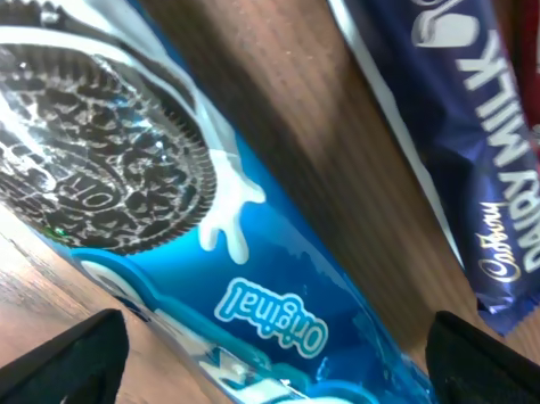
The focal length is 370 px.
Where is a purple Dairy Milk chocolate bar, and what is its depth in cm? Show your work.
Position in the image: (488, 165)
Opposite edges: (411, 166), (522, 111)
Size in the image = √((522 - 411)² + (166 - 111)²) = 124 px
True size ≈ 3.3 cm
Depth = focal length × true size / size in the image = 370 × 3.3 / 124 = 9.8 cm
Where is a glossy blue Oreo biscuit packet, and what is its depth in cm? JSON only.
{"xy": [247, 278], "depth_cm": 7.3}
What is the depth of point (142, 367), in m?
0.123
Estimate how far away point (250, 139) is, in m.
0.102
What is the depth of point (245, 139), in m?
0.102
